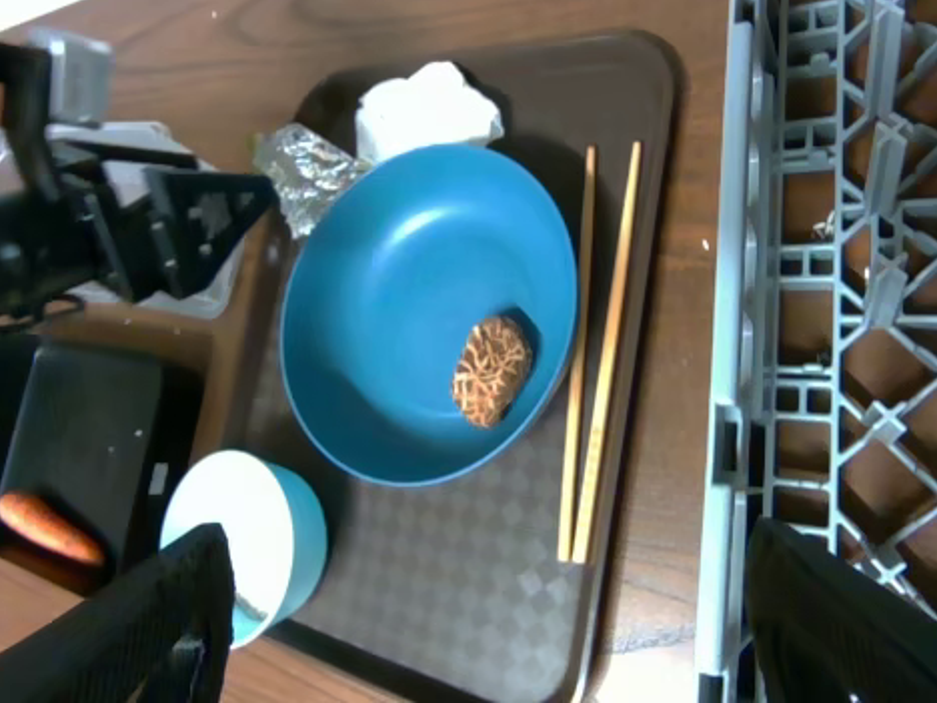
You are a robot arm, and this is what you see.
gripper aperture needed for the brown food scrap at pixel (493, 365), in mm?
About 40 millimetres.
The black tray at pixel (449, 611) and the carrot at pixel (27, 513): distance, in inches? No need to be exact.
Estimated: 16 inches.
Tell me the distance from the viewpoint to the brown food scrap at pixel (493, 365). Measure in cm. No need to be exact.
37 centimetres or so.
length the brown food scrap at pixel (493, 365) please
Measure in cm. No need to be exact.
It's about 6 centimetres long.
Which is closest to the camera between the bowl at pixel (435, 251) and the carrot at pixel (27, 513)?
The bowl, it seems.
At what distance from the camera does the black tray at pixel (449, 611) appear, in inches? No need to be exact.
Maybe 15 inches.
